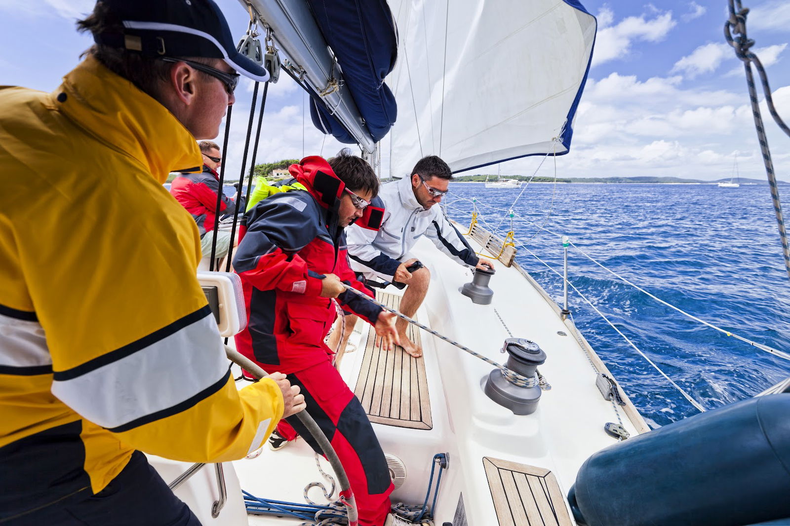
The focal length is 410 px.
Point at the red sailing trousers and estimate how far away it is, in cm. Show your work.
Pixel: (344, 436)
Opposite edges: (306, 369), (385, 517)
Size in the image = sqrt((385 - 306)^2 + (517 - 369)^2) = 168 px
Physical size ≈ 68.0 cm
Depth = focal length * physical size / size in the image = 410 * 68.0 / 168 = 166.0 cm
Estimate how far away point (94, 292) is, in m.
0.710
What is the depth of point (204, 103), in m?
0.928
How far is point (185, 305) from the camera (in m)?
0.783
